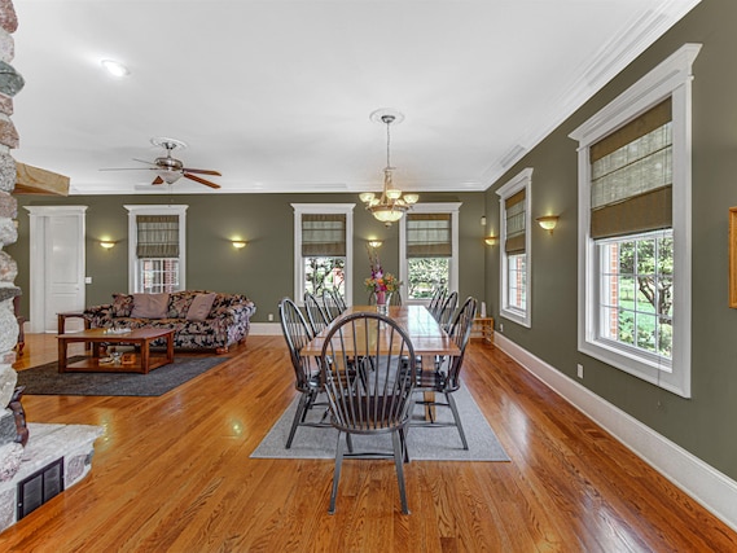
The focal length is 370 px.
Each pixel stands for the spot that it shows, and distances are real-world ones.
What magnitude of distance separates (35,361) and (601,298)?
6.98 meters

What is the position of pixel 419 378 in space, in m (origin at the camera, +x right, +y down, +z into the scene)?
(0.38, 0.77, 2.75)

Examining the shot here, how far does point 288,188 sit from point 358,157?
220 cm

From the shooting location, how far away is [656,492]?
6.58 ft

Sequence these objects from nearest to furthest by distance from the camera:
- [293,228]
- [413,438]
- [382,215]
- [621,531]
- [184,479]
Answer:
1. [621,531]
2. [184,479]
3. [413,438]
4. [382,215]
5. [293,228]

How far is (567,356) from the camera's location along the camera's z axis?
3.48 m

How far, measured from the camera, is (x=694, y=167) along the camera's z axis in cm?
196

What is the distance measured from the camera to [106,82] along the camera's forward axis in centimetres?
341

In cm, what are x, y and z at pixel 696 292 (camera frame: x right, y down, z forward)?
(186, 9, 199)

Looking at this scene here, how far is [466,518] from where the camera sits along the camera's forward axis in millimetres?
1852

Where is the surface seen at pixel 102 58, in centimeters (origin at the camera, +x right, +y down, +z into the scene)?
(-208, -172, 303)

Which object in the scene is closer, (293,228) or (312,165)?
(312,165)

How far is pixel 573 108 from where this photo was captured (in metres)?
3.38

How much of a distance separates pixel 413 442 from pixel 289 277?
504 centimetres

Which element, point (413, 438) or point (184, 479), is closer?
point (184, 479)

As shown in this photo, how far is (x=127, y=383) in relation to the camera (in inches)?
167

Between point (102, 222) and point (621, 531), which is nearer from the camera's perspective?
point (621, 531)

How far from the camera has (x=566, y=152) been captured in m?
3.56

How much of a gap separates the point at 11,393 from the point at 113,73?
268cm

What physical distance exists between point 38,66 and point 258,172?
131 inches

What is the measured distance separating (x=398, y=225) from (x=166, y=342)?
4.27 m

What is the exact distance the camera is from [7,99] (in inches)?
72.3

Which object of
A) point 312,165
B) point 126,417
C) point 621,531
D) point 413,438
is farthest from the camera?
point 312,165
